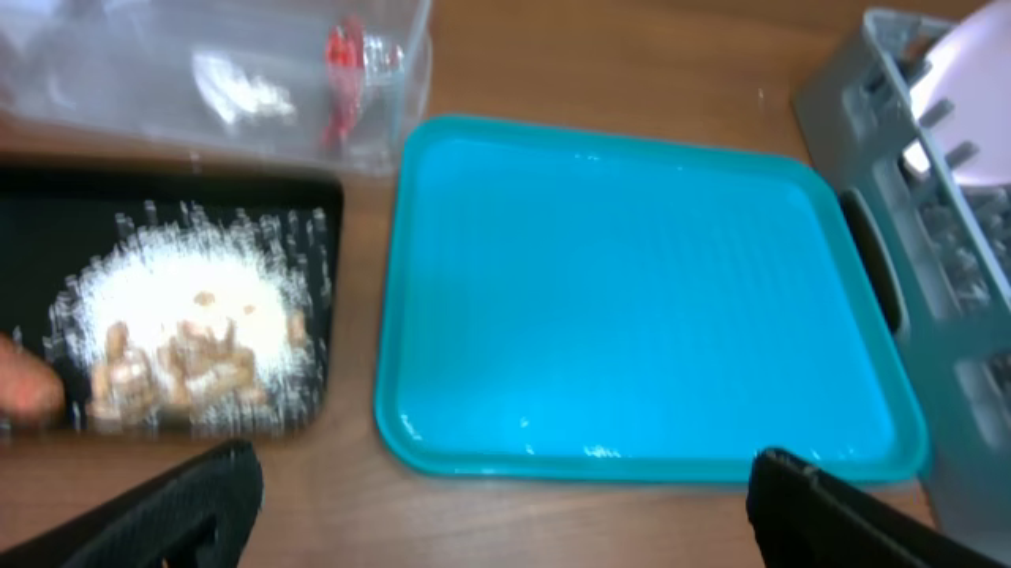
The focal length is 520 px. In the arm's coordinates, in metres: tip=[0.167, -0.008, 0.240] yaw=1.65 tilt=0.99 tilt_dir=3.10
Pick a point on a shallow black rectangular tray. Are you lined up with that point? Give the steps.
Shallow black rectangular tray: pixel (65, 199)
Going straight down, the gripper lands at: (430, 544)
Gap right in the picture ≈ -0.283 m
Gap up in the picture ≈ 0.219 m
Picture right, in the arm's axes = (cos(yaw), sin(yaw)) = (cos(1.65), sin(1.65)) = (-0.079, 0.997)
Picture up, in the arm's axes = (-sin(yaw), cos(yaw)) = (-0.997, -0.079)
Move = gap right × picture right + gap up × picture up = -0.283 × (-0.079, 0.997) + 0.219 × (-0.997, -0.079) = (-0.196, -0.299) m
Target = tip + move = (0.167, -0.008) + (-0.196, -0.299) = (-0.029, -0.307) m
Length of the move = √((-0.196)² + (-0.299)²) = 0.358 m
Lined up (within 0.02 m)? 0.358 ≥ 0.02, so no
